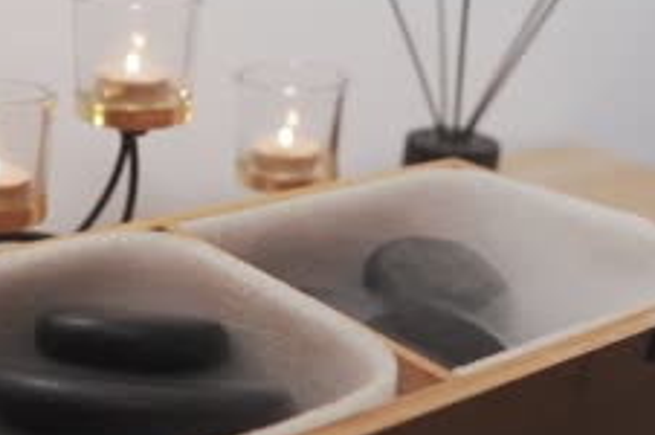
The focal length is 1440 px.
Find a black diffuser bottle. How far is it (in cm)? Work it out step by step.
Position in the image: (450, 146)
Edge pixels: (407, 143), (499, 149)
Apparent size = sqrt((499 - 407)^2 + (149 - 143)^2) = 92 px
Actual size ≈ 4.9 cm
Depth = focal length * actual size / apparent size = 1440 * 4.9 / 92 = 76.7 cm
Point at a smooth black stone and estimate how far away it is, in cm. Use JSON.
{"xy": [126, 404], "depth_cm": 45.1}
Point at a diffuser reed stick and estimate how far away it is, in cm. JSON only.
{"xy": [401, 24], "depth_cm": 81.2}
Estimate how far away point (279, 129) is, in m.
0.663
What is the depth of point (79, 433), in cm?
45.7
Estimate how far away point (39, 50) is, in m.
0.692
